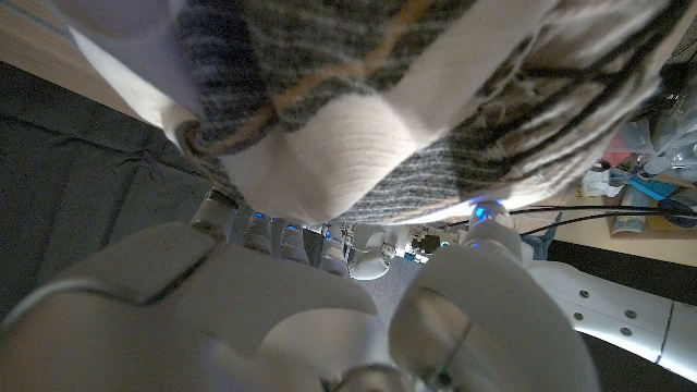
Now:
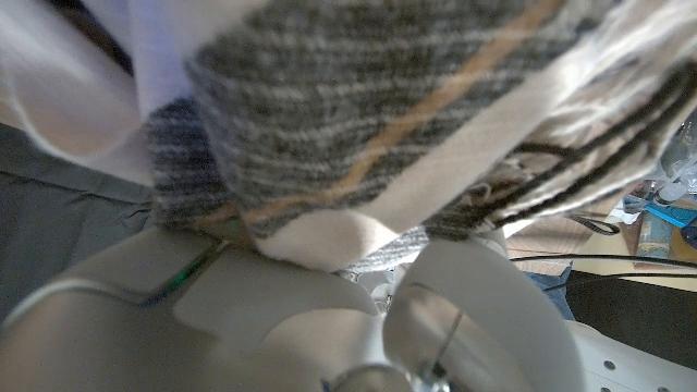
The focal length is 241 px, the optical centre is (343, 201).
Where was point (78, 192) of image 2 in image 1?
[62, 135]
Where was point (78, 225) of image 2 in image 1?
[65, 171]
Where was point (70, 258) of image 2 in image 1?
[59, 204]
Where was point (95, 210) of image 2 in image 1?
[82, 156]
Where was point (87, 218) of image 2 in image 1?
[74, 164]
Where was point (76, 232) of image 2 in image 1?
[64, 178]
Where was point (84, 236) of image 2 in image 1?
[72, 183]
